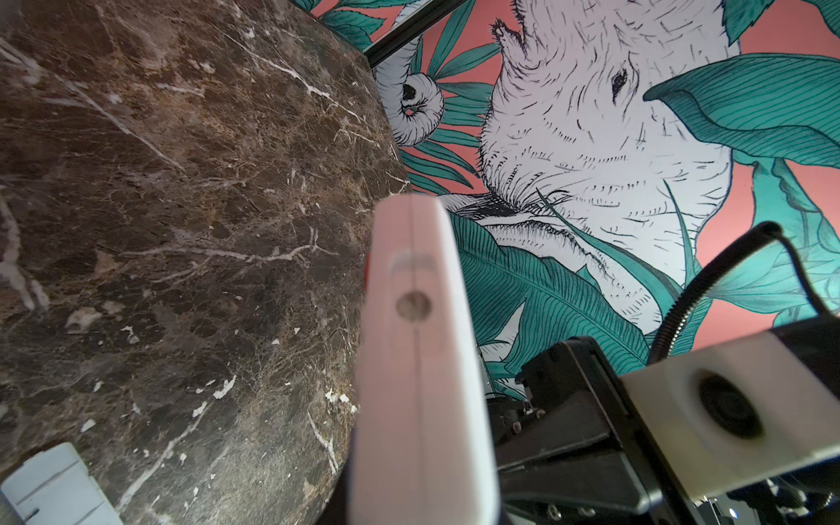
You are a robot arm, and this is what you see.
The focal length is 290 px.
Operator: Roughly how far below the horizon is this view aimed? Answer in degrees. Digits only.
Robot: 24
